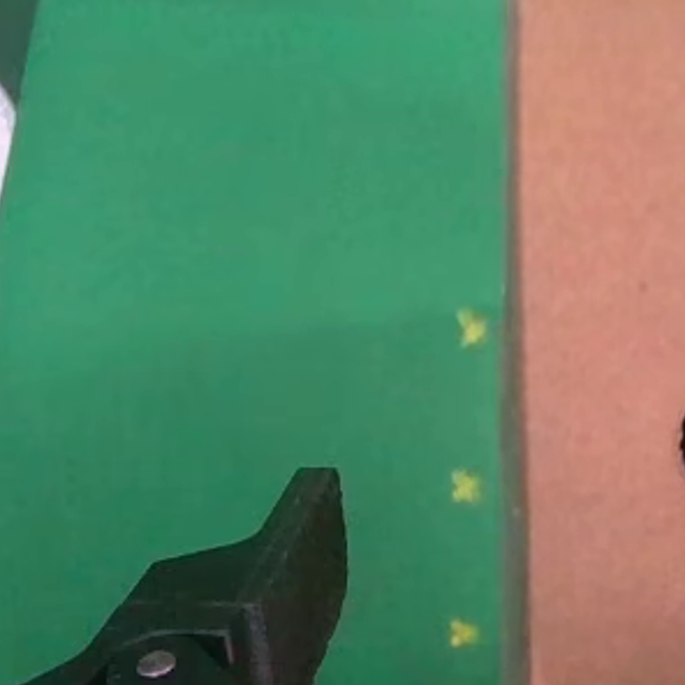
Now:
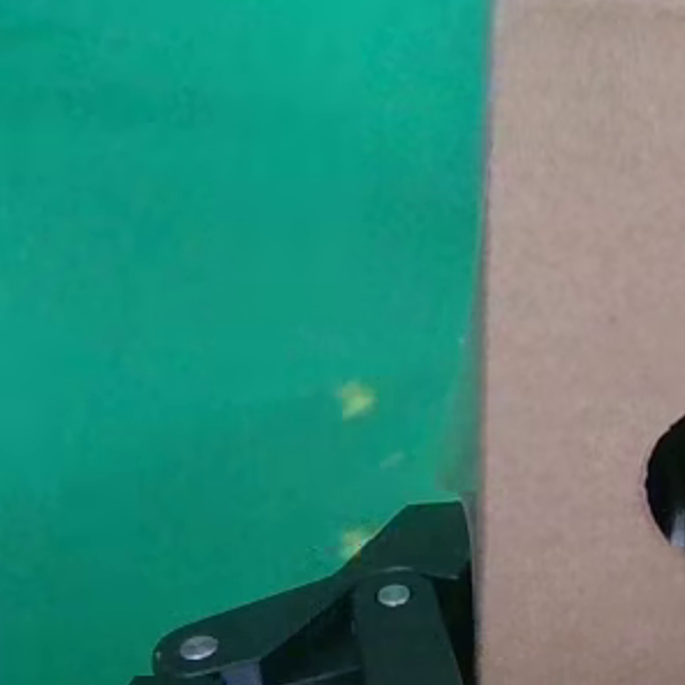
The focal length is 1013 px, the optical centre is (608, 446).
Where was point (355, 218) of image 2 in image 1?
[476, 126]
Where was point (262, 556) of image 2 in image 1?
[359, 492]
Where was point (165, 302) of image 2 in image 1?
[267, 207]
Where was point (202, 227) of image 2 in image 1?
[310, 128]
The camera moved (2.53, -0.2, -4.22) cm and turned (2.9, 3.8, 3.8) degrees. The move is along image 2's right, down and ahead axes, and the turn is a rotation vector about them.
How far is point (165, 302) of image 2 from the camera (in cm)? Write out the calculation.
Same point in image 1: (267, 207)
Lens distortion: small
With the camera's turn undone = (267, 207) rotated by (-2.9, -3.8, -3.8) degrees = (181, 281)
Shift in y = 281 - 302 = -21 px
Pixels from centre = 281 - 446 = -165 px
Depth = (focal length * move down - pixels from centre * move ahead) / shift = (1013 * (-0.2) - (-165) * (-4.22)) / (-21) = (-202.6 - 696.3) / (-21) = -898.9 / (-21) = 42.8 cm
